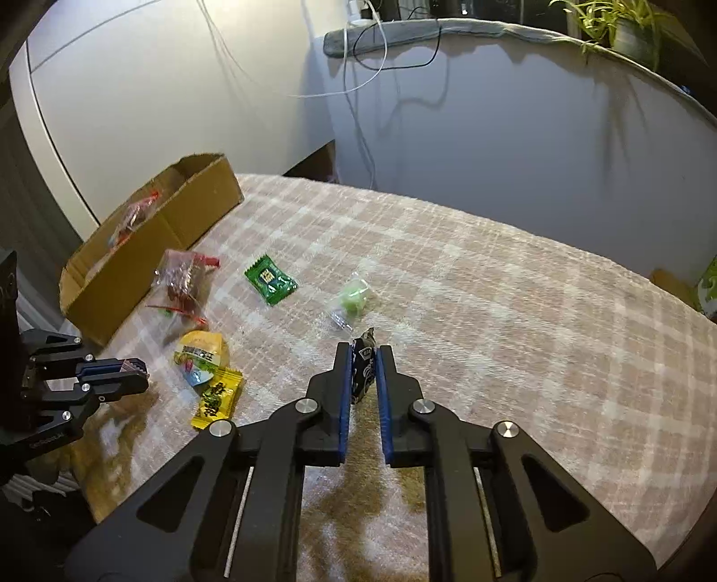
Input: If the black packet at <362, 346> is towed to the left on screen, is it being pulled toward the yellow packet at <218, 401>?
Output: yes
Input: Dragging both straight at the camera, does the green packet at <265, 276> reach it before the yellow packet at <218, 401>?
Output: no
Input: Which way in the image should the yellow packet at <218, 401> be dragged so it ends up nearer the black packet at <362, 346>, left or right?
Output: right
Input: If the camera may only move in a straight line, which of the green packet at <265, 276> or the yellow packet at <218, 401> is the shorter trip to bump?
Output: the yellow packet
